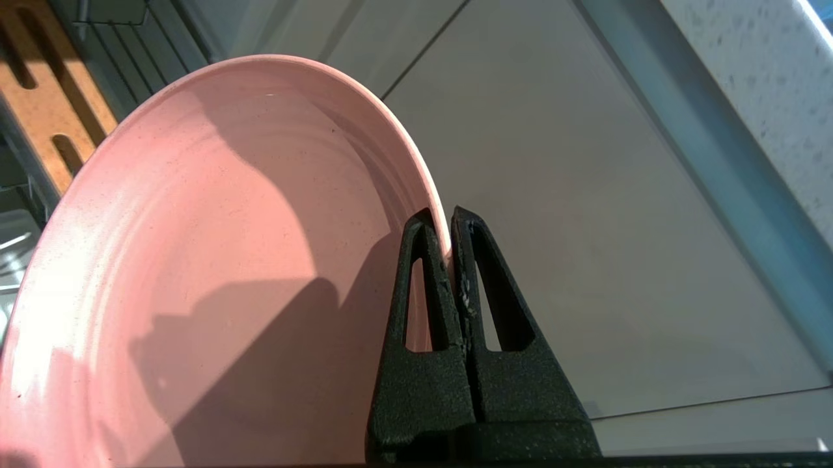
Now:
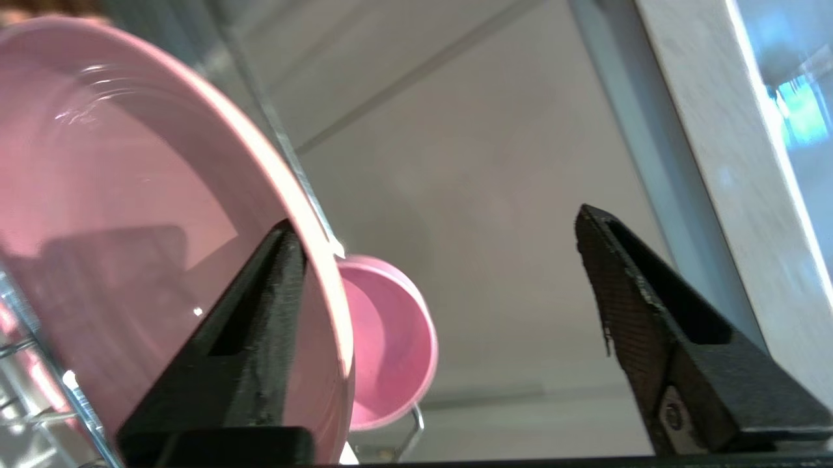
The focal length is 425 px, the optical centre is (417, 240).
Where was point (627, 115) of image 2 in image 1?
[630, 64]
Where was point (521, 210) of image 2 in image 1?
[531, 196]
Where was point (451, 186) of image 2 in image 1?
[455, 182]
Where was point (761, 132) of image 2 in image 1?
[804, 46]
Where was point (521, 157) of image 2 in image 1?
[521, 137]
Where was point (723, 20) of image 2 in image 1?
out of view
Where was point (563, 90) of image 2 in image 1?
[552, 52]
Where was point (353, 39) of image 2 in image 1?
[341, 48]
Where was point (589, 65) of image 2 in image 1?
[575, 18]
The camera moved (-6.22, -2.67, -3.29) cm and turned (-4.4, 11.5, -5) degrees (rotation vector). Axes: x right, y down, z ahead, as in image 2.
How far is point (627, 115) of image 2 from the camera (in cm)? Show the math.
Match in image 1: (630, 64)
Lens distortion: small
Without the rotation = (630, 64) rotated by (4.4, -11.5, 5) degrees = (552, 55)
Shift in x = 552 - 627 = -75 px
Pixels from centre = 552 - 417 = 135 px
Depth = (focal length · move right - pixels from centre · move ahead) / shift = (425 · (-6.22) - 135 · (-3.29)) / (-75) = (-2643.5 - (-444.15)) / (-75) = -2199.35 / (-75) = 29.3 cm
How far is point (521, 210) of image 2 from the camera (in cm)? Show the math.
Match in image 1: (531, 196)
Lens distortion: small
Without the rotation = (531, 196) rotated by (4.4, -11.5, 5) degrees = (449, 171)
Shift in x = 449 - 521 = -72 px
Pixels from centre = 449 - 417 = 32 px
Depth = (focal length · move right - pixels from centre · move ahead) / shift = (425 · (-6.22) - 32 · (-3.29)) / (-72) = (-2643.5 - (-105.28)) / (-72) = -2538.22 / (-72) = 35.3 cm
